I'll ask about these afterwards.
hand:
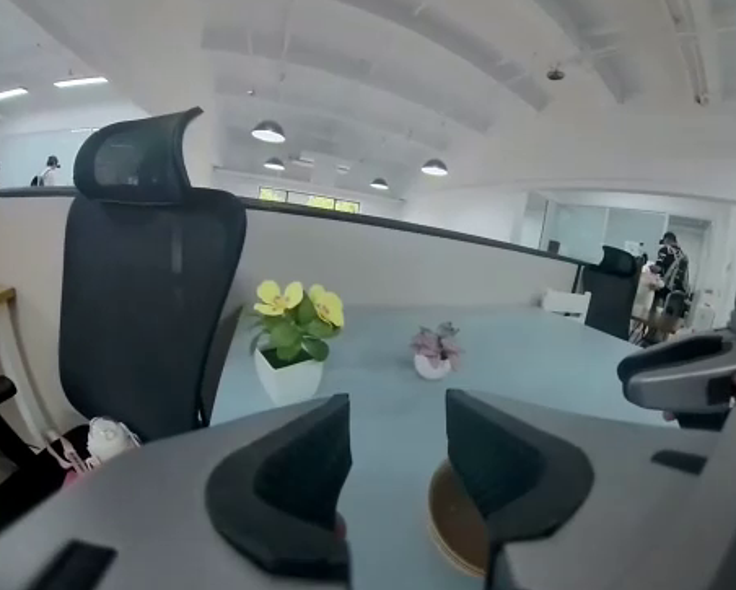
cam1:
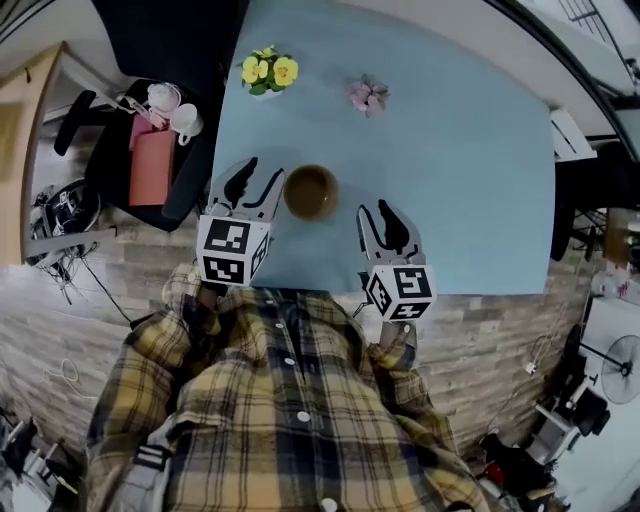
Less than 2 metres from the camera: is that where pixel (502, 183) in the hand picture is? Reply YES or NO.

NO

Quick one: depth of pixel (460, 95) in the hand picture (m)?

~2.98 metres

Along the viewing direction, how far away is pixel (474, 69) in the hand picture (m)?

~2.42 metres

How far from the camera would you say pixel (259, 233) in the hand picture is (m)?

~0.56 metres

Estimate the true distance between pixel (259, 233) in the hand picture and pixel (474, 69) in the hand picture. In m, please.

~3.95 metres

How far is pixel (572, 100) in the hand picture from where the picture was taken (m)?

~2.20 metres

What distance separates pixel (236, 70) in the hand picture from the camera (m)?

~2.75 metres

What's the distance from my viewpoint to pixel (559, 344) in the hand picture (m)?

~0.58 metres

